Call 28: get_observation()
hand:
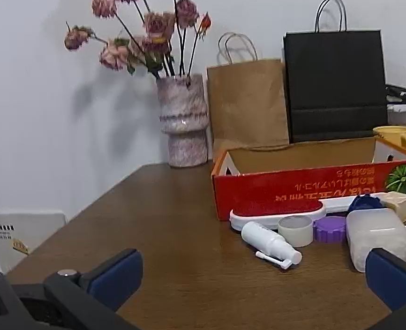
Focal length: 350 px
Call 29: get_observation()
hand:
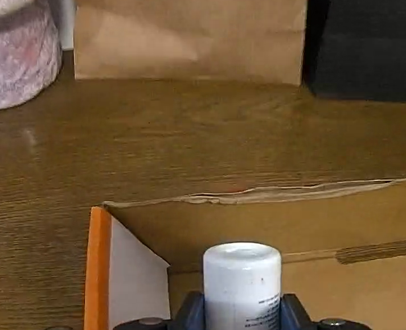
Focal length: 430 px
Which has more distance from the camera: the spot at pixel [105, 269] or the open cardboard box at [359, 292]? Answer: the open cardboard box at [359, 292]
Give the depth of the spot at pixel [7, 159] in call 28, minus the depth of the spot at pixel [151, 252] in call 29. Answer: 0.94 metres
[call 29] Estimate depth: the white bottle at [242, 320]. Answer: approximately 0.13 metres
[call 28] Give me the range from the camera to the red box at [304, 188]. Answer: approximately 0.50 metres
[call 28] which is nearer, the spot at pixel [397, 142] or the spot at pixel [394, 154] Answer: the spot at pixel [394, 154]
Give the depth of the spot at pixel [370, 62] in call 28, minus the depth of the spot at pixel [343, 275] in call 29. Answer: 0.54 metres
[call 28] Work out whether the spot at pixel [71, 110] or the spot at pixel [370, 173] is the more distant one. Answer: the spot at pixel [71, 110]
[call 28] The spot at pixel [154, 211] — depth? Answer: approximately 0.61 metres
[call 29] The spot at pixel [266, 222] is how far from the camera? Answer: approximately 0.23 metres
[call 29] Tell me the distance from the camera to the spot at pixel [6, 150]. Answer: approximately 0.33 metres
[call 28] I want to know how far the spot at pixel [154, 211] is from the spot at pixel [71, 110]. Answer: approximately 0.64 metres
